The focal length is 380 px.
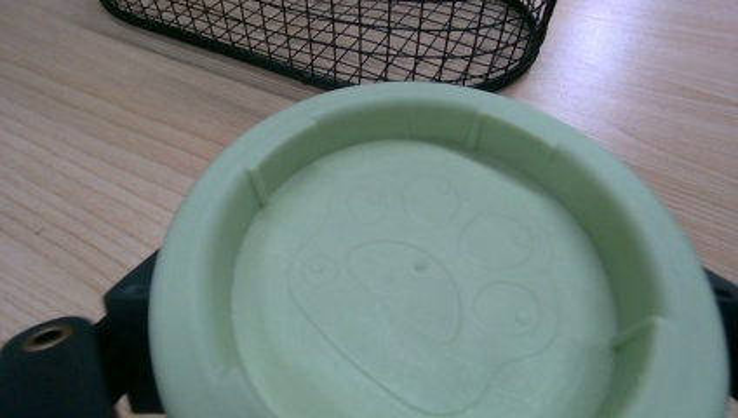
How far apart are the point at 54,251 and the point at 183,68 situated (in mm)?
118

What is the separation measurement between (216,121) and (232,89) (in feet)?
0.083

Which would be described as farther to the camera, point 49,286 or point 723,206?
point 723,206

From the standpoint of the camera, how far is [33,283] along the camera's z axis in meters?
0.129

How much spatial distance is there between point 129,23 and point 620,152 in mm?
290

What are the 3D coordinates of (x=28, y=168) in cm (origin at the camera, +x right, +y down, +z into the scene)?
(-14.6, -1.7, 16.1)

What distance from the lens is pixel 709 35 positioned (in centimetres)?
24.6

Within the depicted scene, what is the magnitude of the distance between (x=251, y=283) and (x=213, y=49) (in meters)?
0.193

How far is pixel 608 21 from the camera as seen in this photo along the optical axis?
255 mm

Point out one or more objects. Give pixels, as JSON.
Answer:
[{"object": "dish", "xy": [422, 265]}]

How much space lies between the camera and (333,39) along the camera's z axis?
0.211m

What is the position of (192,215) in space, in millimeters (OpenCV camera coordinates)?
(-32, 1, 68)

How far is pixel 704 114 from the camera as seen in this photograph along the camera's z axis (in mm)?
195

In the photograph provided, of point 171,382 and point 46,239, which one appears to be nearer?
point 171,382

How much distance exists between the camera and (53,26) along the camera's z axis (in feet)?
0.763

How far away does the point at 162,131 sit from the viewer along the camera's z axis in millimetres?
177

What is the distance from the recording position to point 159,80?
20.1cm

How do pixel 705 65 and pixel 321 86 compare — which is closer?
pixel 321 86
